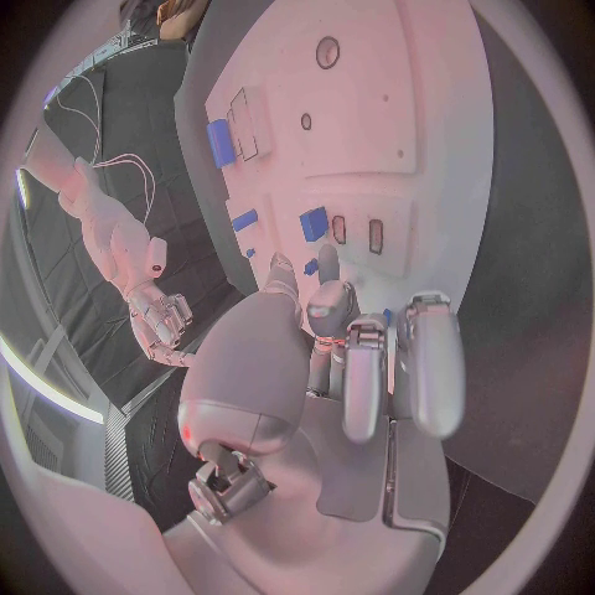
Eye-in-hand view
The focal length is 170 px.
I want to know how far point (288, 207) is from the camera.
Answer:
19.5cm
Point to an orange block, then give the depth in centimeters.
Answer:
no orange block in view
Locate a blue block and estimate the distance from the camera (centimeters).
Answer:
(314, 224), 14.2cm
